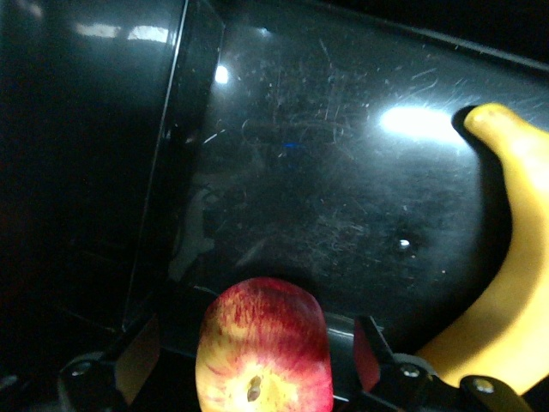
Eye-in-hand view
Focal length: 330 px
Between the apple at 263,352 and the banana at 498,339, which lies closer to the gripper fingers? the apple
